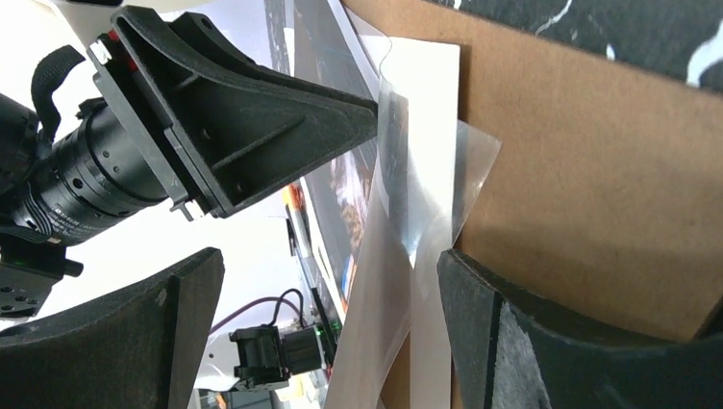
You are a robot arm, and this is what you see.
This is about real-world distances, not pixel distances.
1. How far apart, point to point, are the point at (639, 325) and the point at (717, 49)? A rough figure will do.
6 cm
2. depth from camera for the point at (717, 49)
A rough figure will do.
7 cm
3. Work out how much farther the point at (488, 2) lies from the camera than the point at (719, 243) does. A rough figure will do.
5 cm
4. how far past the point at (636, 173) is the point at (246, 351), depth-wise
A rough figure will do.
47 cm
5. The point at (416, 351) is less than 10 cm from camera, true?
no
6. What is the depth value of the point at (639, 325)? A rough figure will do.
9 cm
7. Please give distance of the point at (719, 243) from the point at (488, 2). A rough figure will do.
9 cm
